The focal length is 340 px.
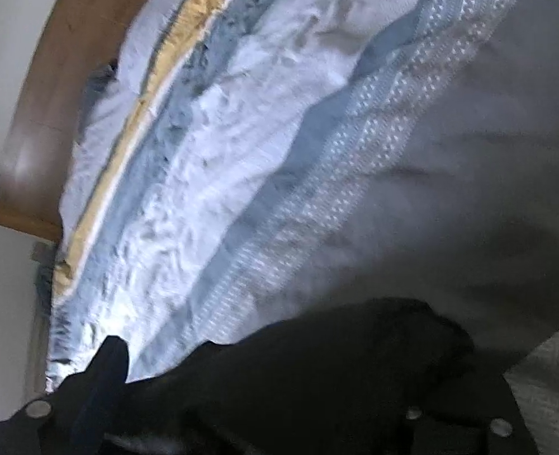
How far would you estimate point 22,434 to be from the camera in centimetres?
5.3

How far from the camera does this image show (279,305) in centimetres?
27.8

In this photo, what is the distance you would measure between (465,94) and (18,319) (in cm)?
217.8

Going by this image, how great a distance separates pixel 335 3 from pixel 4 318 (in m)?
2.105

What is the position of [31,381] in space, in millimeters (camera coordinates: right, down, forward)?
(-1312, 831, 1354)

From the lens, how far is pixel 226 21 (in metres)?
0.667

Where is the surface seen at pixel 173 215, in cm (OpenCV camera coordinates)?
(-16.7, -2.1, 52.8)

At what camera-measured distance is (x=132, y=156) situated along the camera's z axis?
0.888 meters

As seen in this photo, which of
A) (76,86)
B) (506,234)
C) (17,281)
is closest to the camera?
(506,234)

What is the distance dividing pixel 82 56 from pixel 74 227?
725mm

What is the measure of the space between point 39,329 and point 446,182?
2133 millimetres

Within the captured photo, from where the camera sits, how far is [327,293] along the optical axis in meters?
0.244

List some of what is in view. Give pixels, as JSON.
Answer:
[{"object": "jacket", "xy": [313, 404]}]

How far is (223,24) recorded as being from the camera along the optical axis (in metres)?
0.670

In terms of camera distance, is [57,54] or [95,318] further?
[57,54]

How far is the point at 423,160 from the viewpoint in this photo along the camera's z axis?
0.674ft

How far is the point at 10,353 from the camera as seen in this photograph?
4.441ft

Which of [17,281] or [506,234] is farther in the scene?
[17,281]
